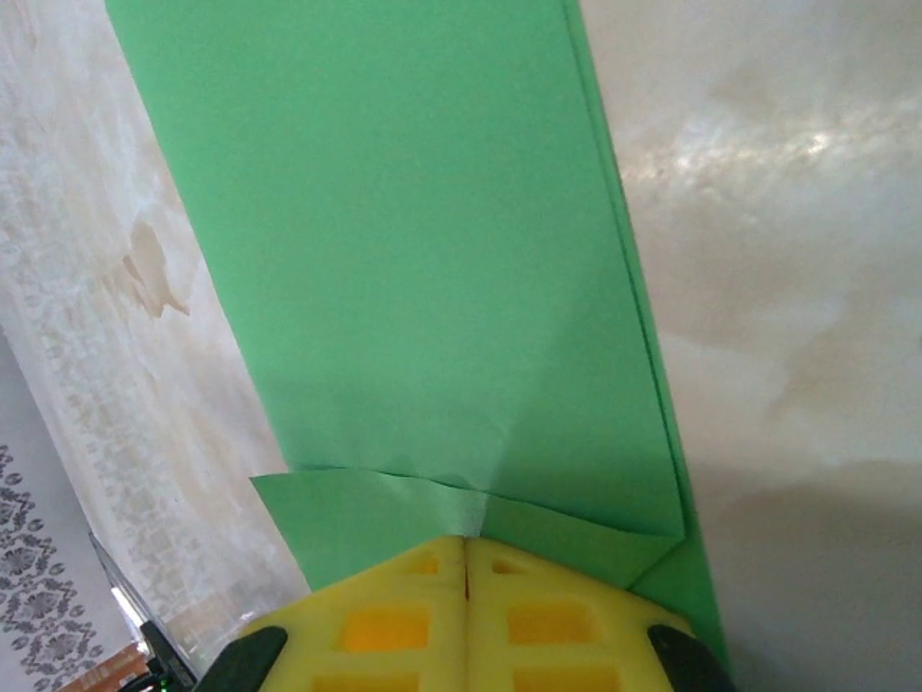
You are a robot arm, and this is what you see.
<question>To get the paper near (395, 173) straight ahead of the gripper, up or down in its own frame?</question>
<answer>Up.</answer>
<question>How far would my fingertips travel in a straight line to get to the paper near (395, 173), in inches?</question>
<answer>About 2.5 in.</answer>
